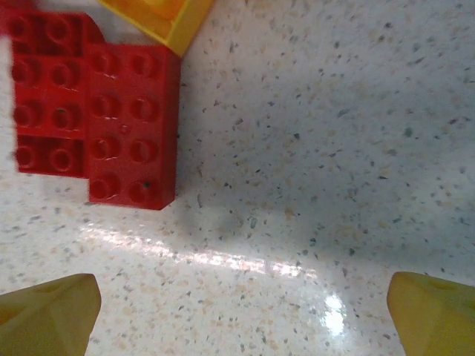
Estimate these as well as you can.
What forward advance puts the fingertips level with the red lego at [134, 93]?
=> 5 centimetres
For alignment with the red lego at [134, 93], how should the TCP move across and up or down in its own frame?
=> left 4 centimetres / up 5 centimetres
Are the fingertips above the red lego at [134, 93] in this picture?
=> no
